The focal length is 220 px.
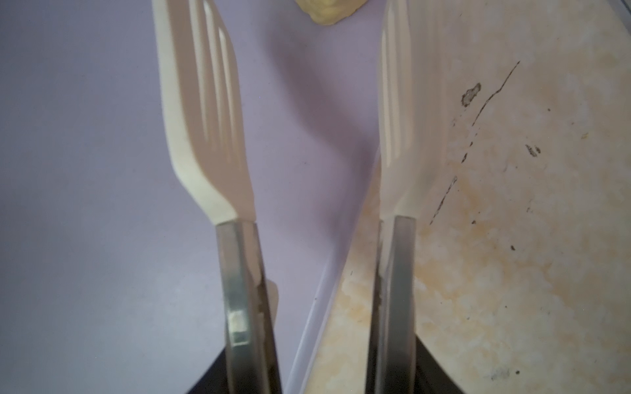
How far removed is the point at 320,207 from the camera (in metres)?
0.15

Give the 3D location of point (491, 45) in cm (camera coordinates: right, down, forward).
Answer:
(13.6, -10.9, 17.5)

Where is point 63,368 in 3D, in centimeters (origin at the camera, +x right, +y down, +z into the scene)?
(-15.5, 10.0, 13.3)

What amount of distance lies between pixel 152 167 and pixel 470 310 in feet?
0.86

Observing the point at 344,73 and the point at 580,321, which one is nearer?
the point at 344,73

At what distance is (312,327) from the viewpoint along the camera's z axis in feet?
0.52

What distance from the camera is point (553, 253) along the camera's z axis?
202 millimetres

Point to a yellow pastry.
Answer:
(328, 11)

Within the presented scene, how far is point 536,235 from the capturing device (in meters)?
0.20

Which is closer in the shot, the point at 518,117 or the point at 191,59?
the point at 191,59

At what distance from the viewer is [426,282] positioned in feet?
0.59

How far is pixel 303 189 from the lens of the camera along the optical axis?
150 mm

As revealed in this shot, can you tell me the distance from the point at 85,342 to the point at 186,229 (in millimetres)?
87

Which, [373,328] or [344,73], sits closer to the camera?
[373,328]

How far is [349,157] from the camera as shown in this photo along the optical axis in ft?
0.51

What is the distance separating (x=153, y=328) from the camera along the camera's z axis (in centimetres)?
14.0

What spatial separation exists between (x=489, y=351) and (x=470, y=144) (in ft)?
0.57

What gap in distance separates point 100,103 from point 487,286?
0.30 meters
